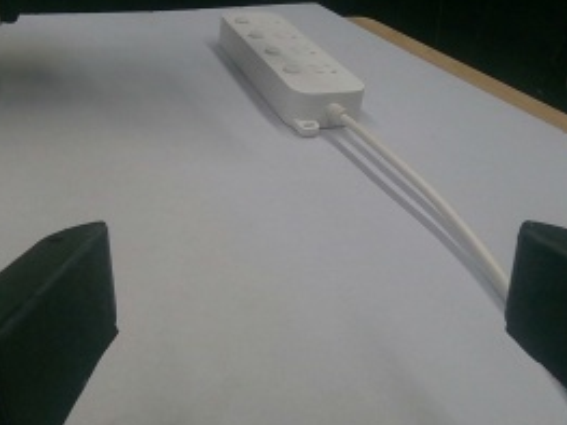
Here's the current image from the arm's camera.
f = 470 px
[INFO] point (x=427, y=305) distance to camera (inches): 9
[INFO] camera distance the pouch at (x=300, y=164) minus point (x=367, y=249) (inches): not in this picture
[INFO] 3D distance between point (x=177, y=374) and the strip at (x=289, y=65) (inches): 11
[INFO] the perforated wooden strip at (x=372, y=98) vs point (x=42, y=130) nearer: perforated wooden strip not visible
